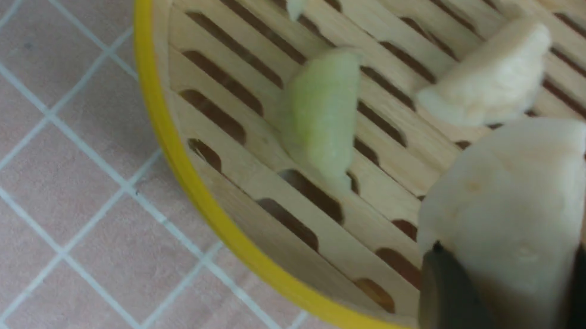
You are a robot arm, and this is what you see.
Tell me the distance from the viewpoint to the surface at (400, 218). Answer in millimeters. 214 millimeters or so.
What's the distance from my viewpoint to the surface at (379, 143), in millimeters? Somewhere near 216 millimeters.
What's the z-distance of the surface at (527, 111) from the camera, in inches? Somewhere near 8.6 inches.
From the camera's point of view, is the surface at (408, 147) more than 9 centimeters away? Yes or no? Yes.
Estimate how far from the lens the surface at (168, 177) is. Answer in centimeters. Estimated at 24.0 centimeters.
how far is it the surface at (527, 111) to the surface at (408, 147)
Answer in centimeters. Approximately 5.0 centimeters.
